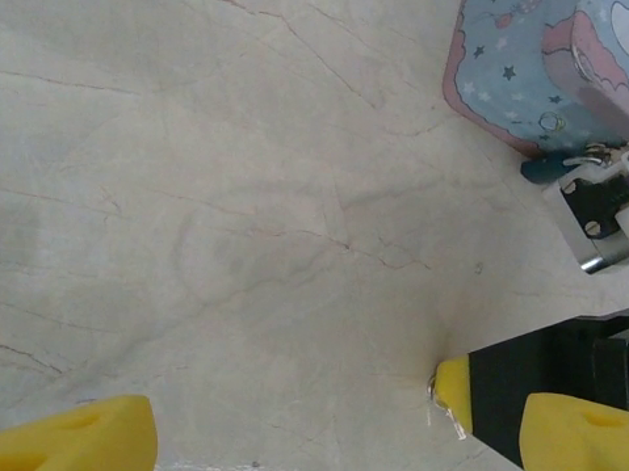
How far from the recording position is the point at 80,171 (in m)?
0.177

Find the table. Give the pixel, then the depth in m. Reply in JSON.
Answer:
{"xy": [184, 172], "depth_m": 0.196}

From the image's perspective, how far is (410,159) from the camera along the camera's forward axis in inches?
10.00

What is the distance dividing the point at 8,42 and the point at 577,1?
0.211 m

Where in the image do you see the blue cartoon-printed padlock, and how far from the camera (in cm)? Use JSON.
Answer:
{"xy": [604, 29], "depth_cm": 21.3}

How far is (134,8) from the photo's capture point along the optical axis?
0.186m

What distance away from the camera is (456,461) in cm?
26.9

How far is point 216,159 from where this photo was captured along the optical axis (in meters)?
0.202

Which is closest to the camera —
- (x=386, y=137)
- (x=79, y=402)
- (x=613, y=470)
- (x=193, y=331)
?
(x=613, y=470)

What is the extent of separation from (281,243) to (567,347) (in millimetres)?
118

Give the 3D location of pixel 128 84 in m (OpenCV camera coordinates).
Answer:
(-0.066, -0.054, 0.185)

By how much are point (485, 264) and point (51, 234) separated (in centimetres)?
21.2

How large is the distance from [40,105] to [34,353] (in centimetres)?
8.1

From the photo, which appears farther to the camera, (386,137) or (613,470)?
(386,137)

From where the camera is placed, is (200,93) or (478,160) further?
(478,160)

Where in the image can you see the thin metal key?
(458,429)

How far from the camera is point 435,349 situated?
0.262 meters

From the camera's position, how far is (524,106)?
24.5 centimetres

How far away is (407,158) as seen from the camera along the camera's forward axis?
0.253 m

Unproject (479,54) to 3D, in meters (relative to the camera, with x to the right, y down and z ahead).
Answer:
(0.081, -0.089, 0.247)
